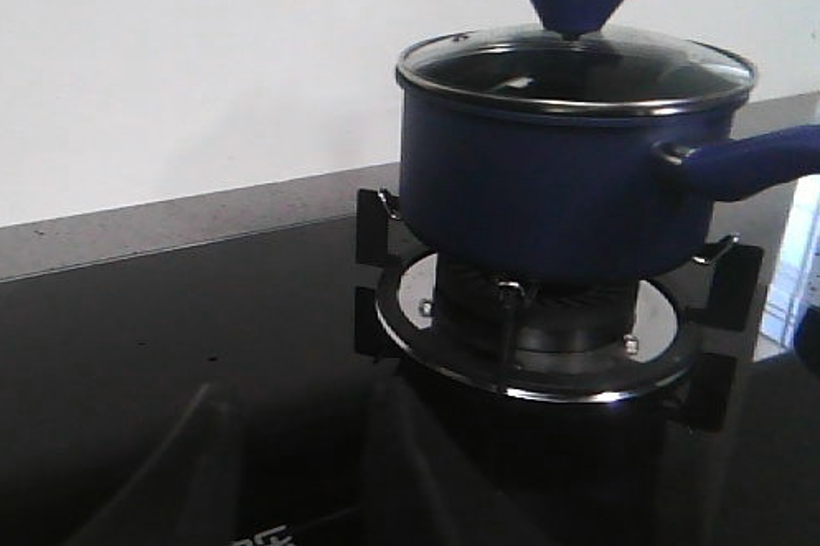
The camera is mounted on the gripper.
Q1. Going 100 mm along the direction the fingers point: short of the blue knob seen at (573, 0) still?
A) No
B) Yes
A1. B

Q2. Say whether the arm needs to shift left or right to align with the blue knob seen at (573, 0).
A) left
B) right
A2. B

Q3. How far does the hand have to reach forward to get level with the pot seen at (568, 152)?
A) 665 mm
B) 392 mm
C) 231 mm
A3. C

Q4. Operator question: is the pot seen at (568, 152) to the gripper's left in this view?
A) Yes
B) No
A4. B

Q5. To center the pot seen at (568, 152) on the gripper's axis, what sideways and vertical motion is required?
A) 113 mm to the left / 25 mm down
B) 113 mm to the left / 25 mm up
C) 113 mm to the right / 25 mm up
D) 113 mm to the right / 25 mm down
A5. D

